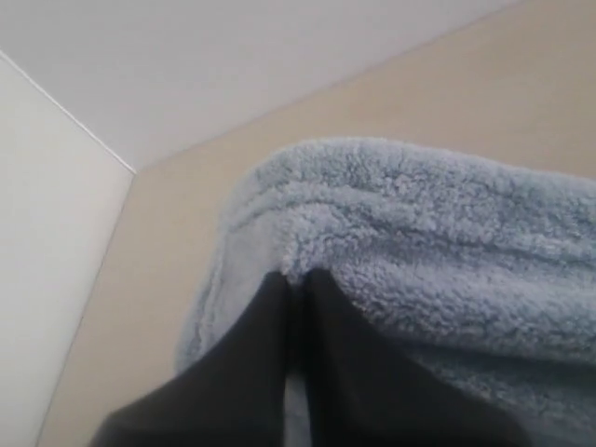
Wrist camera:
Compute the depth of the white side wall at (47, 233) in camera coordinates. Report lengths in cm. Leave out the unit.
58.8
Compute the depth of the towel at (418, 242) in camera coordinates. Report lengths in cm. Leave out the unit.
12.9
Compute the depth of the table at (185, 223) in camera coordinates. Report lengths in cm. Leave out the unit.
61.2
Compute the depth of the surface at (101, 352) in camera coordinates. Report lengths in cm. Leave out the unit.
53.4
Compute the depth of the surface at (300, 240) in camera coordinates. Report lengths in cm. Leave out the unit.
12.1
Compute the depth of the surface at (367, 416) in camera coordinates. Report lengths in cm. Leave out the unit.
5.5
